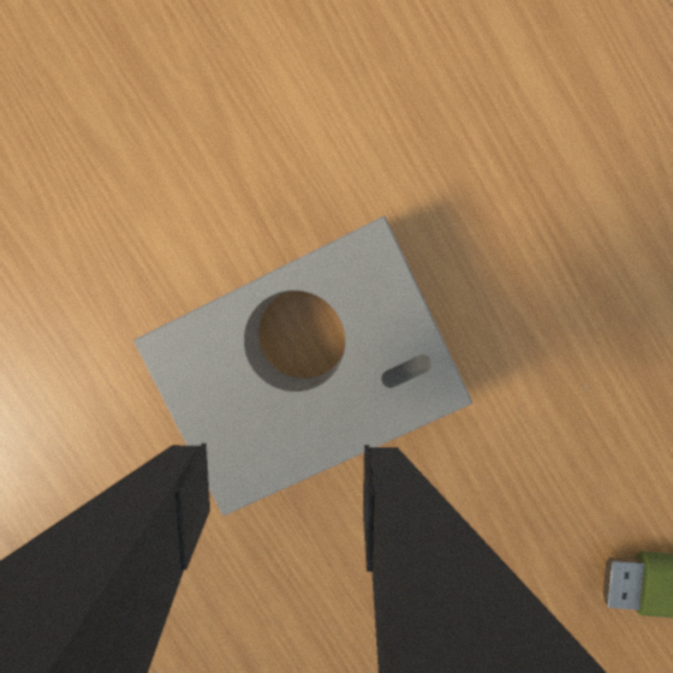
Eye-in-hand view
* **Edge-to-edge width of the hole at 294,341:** 3 cm
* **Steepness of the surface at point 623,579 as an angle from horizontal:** 0°
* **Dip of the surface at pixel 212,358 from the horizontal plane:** 0°
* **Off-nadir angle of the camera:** 7°
